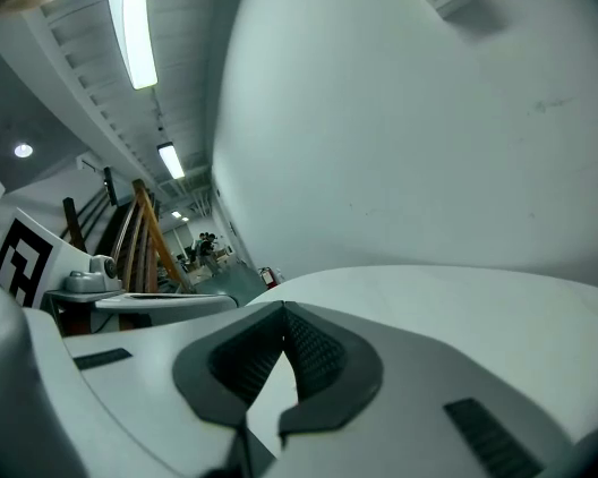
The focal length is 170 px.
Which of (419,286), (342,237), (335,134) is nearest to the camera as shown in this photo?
(419,286)

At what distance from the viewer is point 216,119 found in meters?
1.424

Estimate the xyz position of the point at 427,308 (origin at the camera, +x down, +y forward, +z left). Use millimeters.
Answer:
(157, 323, -281)

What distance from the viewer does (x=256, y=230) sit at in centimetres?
186.1

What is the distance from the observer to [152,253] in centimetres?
199.9

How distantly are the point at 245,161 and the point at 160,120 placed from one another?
4.778ft

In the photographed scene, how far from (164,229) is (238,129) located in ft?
12.884

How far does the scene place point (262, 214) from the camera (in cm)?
147.5

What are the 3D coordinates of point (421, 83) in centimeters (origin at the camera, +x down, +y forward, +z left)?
(-32.9, 24.2, -27.8)

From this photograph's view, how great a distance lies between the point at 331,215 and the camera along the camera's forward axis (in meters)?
0.729

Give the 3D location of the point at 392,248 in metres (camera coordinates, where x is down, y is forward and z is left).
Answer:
(0.036, 0.540, -0.311)

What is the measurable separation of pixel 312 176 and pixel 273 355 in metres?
0.705

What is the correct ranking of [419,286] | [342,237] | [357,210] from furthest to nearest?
[342,237] → [357,210] → [419,286]

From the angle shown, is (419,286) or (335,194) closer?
(419,286)

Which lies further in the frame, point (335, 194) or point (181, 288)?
point (181, 288)

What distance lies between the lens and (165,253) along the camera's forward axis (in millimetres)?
2297

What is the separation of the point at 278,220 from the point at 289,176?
1.449 feet

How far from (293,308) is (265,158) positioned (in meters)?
1.041

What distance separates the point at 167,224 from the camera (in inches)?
143.41

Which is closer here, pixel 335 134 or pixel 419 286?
pixel 419 286

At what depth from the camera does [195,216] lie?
3.953m

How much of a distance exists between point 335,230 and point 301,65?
26.46 inches

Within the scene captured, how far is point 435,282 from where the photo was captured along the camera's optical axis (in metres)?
0.373
